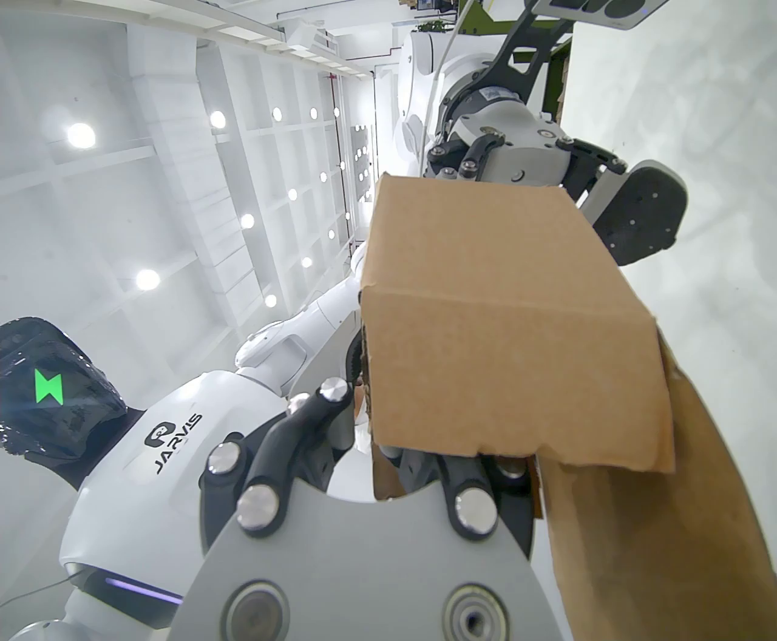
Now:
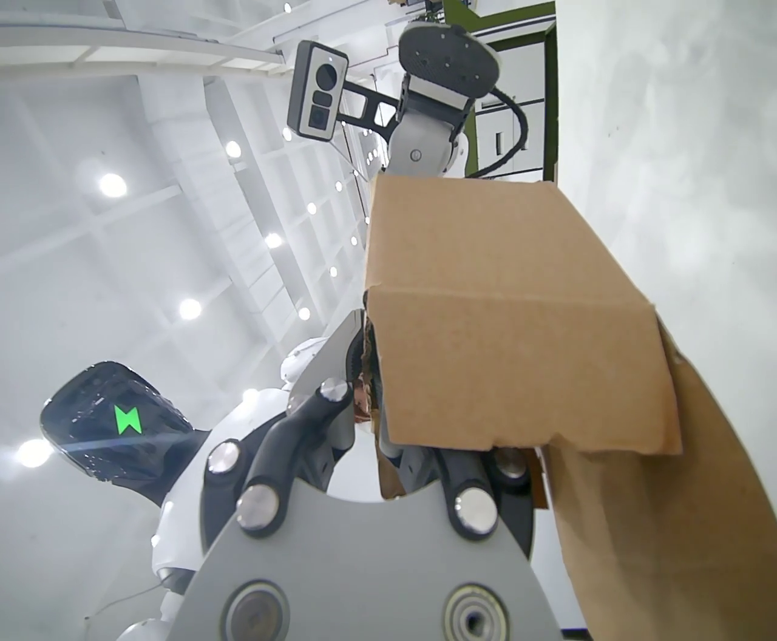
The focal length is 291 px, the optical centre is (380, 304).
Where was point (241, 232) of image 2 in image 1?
[215, 207]
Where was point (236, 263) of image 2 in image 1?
[204, 238]
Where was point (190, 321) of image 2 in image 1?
[146, 293]
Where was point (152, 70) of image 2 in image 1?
[143, 21]
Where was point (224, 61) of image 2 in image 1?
[222, 26]
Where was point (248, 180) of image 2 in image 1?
[229, 154]
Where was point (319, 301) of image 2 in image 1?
[288, 290]
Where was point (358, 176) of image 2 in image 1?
[344, 170]
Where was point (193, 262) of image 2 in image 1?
[157, 231]
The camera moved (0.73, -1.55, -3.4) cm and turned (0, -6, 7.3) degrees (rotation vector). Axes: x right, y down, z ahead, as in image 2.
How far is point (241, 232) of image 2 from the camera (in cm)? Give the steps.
Same point in image 1: (215, 207)
Lens distortion: small
With the camera's turn undone = (215, 207) rotated by (0, 6, -7.3) degrees = (243, 231)
Parallax in x = 243 − 241 = 2 px, too small to triangulate
Depth ≈ 448.2 cm
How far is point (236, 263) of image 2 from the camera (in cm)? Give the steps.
Same point in image 1: (204, 238)
Lens distortion: small
With the camera's turn undone = (204, 238) rotated by (0, 6, -7.3) degrees = (237, 261)
Parallax in y = 261 − 263 = -2 px, too small to triangulate
Depth ≈ 434.4 cm
